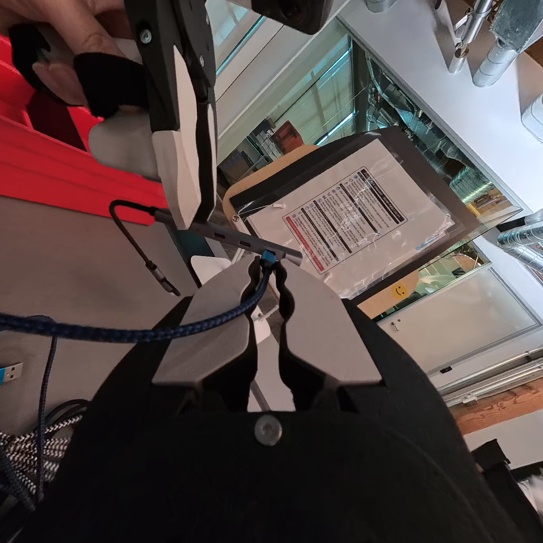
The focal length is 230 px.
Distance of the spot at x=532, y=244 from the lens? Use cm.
257.4 cm
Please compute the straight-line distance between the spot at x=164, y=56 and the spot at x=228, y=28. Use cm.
353.2 cm
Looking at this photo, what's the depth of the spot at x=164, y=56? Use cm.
10.5 cm
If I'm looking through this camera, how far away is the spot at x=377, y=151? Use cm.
41.8 cm
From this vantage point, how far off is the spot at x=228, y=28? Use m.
2.494 m
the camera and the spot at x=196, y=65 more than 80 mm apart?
Yes
